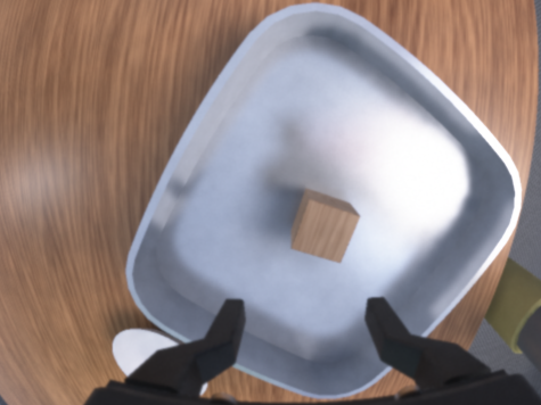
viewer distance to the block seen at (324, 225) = 16 cm
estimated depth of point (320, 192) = 19 cm
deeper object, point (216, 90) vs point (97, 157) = Point (97, 157)
